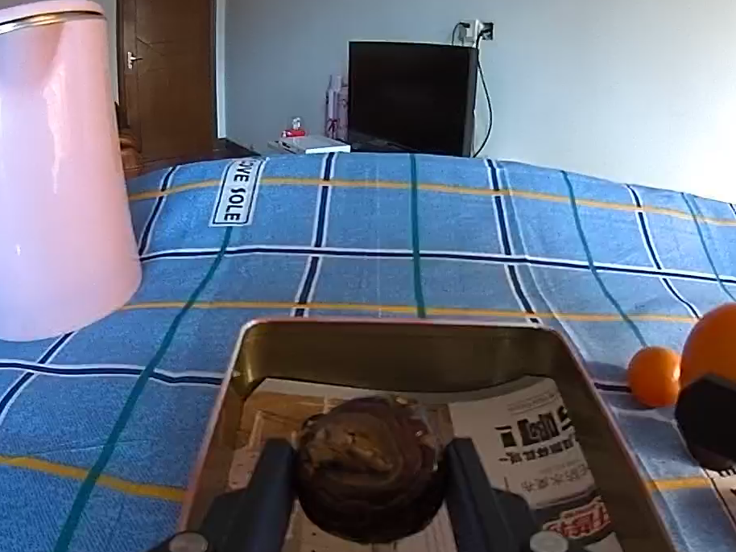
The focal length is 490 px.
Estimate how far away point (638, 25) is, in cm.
105.7
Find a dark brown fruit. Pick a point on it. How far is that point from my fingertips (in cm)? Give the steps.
Where the fingertips would meet: pixel (367, 455), depth ≈ 13.1 cm
Dark brown fruit: pixel (370, 478), depth ≈ 10.4 cm
Ahead = object depth - fingertip depth = 10.4 - 13.1 = -2.7 cm
Right of the fingertips ≈ 0.1 cm
Down from the fingertips ≈ -0.2 cm
Straight-line distance = sqrt(ahead^2 + right^2 + down^2) = sqrt((-2.7)^2 + 0.1^2 + (-0.2)^2) = 2.7 cm
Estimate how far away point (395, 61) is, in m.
1.735
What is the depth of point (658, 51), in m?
1.043
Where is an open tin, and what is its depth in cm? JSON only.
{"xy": [399, 333], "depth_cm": 23.1}
